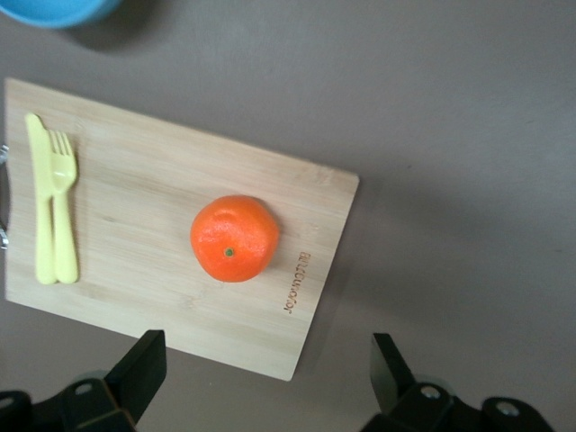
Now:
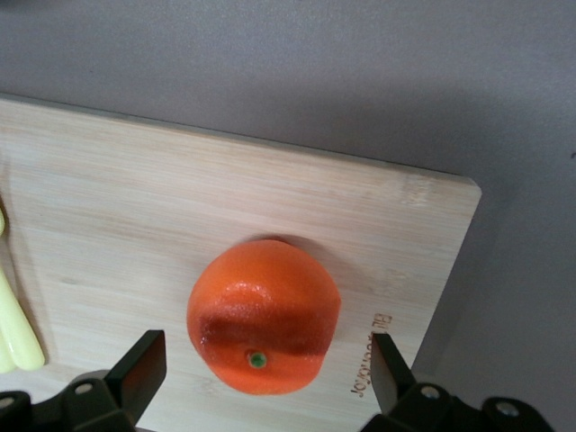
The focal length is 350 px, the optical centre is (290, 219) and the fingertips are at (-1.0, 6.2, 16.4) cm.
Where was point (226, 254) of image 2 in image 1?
[216, 200]
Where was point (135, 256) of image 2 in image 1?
[157, 205]
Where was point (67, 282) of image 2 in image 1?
[107, 219]
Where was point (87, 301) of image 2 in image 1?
[118, 234]
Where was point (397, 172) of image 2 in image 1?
[314, 164]
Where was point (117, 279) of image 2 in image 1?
[142, 219]
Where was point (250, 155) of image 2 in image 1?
[236, 148]
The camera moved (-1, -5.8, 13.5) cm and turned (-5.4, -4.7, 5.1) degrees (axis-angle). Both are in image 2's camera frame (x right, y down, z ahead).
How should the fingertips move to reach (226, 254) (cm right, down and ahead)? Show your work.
In image 1: (216, 200)
Lens distortion: small
Corrected for the turn = (216, 200) rotated by (5.4, 4.7, -5.1) degrees = (242, 173)
Parallax in y = 173 − 254 = -81 px
Pixels from centre = 173 − 219 = -46 px
Depth = (focal length × move down − pixels from centre × move ahead) / parallax = (350 × (-5.8) − (-46) × 13.5) / (-81) = (-2030 − (-621)) / (-81) = -1409 / (-81) = 17.4 cm
Right of the camera = (x − centre x) × depth / focal length = (226 − 290) × 17.4 / 350 = -3.2 cm
Down from the camera = (y − centre y) × depth / focal length = (254 − 219) × 17.4 / 350 = 1.7 cm
Offset = (right, down, depth) − fingertips = (-3.2, 1.7, 17.4) − (-1.0, 6.2, 16.4) = (-2.2, -4.5, 1.0) cm
Between the fingers? no
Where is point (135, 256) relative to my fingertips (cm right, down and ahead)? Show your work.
In image 1: (157, 205)
Lens distortion: small
Corrected for the turn = (157, 205) rotated by (5.4, 4.7, -5.1) degrees = (186, 183)
Parallax in y = 183 − 256 = -73 px
Pixels from centre = 183 − 219 = -36 px
Depth = (focal length × move down − pixels from centre × move ahead) / parallax = (350 × (-5.8) − (-36) × 13.5) / (-73) = (-2030 − (-486)) / (-73) = -1544 / (-73) = 21.2 cm
Right of the camera = (x − centre x) × depth / focal length = (135 − 290) × 21.2 / 350 = -9.4 cm
Down from the camera = (y − centre y) × depth / focal length = (256 − 219) × 21.2 / 350 = 2.2 cm
Offset = (right, down, depth) − fingertips = (-9.4, 2.2, 21.2) − (-1.0, 6.2, 16.4) = (-8.4, -4.0, 4.8) cm
Between the fingers? no
